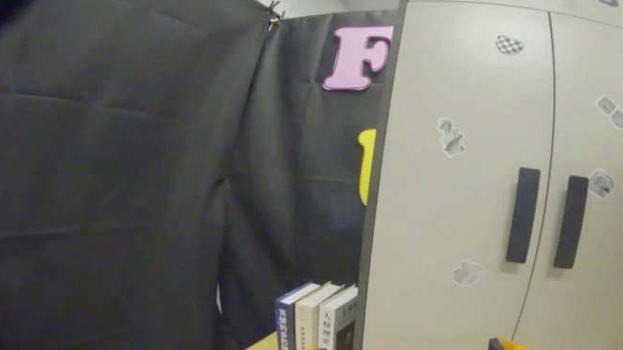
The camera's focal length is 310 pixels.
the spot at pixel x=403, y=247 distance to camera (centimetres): 44.7
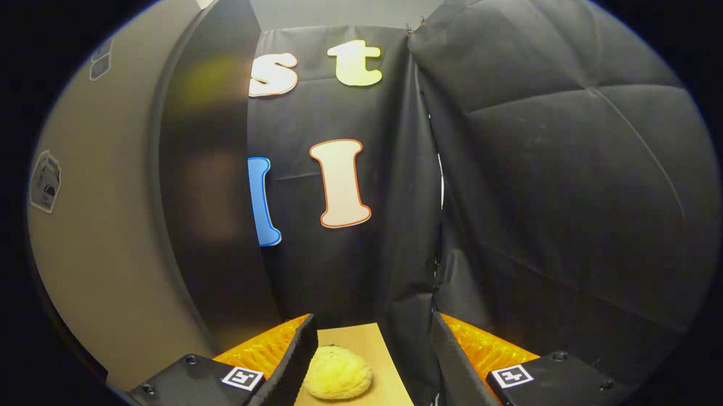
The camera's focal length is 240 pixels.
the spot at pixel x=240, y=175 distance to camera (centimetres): 43.6
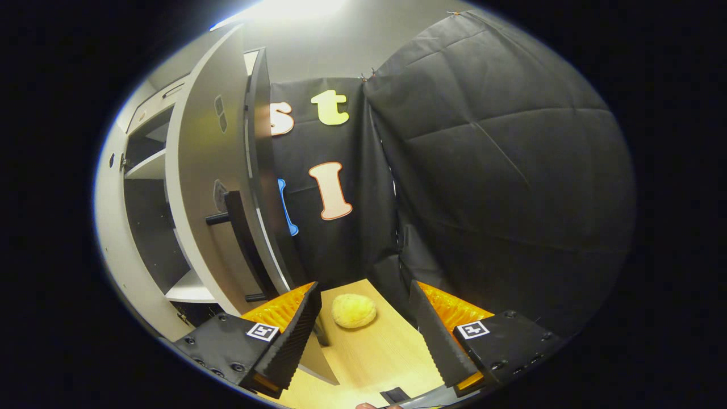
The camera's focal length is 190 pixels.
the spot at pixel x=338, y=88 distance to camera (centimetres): 85.8
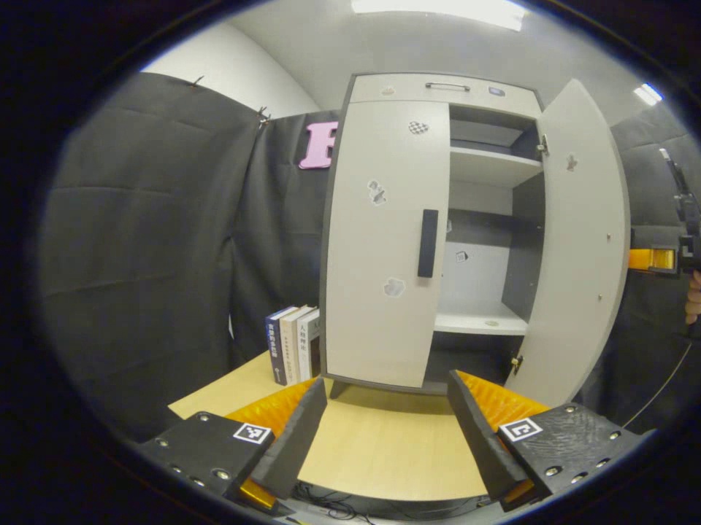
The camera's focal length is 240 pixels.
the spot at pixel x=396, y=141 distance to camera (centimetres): 47.0
